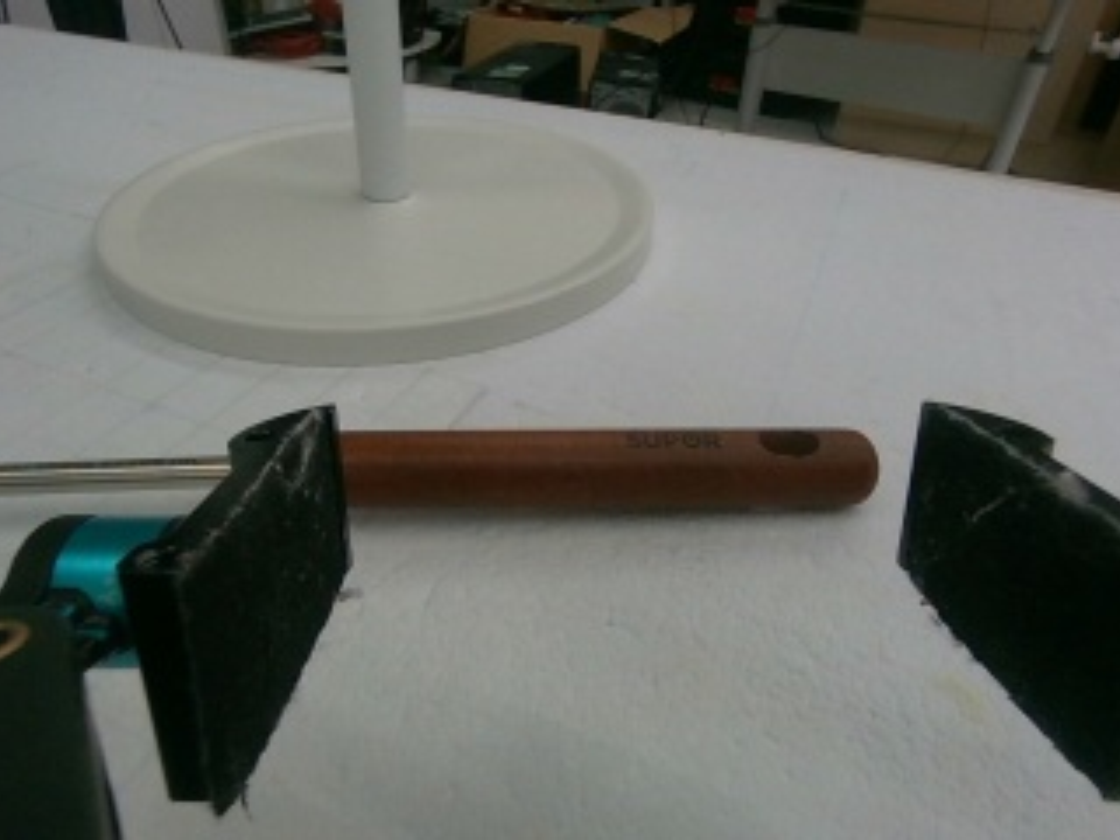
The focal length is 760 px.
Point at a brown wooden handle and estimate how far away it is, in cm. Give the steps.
Pixel: (656, 467)
Edge pixels: (610, 432), (610, 505)
Span in pixels = 505 - 432 = 73 px
Real span: about 1.6 cm
Distance from the camera = focal length * real span / span in pixels = 760 * 1.6 / 73 = 16.7 cm
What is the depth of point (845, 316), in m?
0.249
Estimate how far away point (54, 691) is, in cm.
5.3
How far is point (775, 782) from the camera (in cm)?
12.6
